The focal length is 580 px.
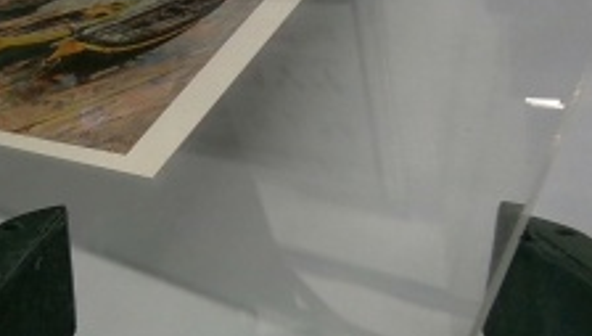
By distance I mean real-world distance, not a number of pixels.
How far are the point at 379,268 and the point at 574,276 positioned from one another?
0.242ft

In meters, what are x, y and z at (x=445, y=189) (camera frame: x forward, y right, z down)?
(0.161, 0.040, 0.006)

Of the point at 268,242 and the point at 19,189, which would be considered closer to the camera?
the point at 268,242

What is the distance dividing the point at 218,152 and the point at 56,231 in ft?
0.388

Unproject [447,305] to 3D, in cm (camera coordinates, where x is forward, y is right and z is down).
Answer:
(12.9, 3.3, 3.1)

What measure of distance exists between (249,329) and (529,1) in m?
0.137

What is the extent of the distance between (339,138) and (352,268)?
0.160ft

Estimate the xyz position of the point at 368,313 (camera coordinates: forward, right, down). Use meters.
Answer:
(0.139, 0.017, 0.035)

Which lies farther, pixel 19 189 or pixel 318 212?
pixel 19 189

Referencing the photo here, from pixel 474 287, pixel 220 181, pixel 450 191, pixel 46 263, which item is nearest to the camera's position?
pixel 46 263

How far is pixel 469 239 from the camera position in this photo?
0.144m

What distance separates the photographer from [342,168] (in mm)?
180

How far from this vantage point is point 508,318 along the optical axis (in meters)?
0.092

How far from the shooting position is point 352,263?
156 mm

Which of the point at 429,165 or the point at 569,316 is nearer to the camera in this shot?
the point at 569,316

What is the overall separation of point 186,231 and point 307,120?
0.055m

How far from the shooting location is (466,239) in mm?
144

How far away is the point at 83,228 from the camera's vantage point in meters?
0.195

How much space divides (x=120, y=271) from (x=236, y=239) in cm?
4.0

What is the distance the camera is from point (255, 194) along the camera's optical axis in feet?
0.605

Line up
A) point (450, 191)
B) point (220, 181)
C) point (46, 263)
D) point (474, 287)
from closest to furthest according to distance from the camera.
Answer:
point (46, 263)
point (474, 287)
point (450, 191)
point (220, 181)

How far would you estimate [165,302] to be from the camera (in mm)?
167

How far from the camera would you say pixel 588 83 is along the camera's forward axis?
165 millimetres
